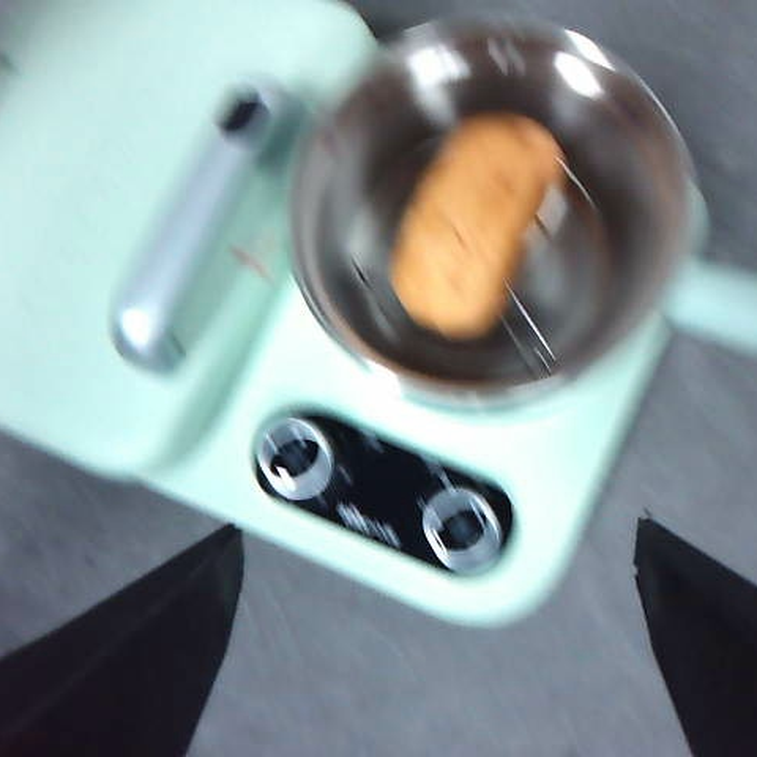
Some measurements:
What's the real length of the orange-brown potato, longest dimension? 0.091 m
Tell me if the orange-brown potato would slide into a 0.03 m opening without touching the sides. no
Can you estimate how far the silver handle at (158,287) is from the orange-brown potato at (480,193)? 0.134 m
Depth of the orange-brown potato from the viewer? 0.271 m
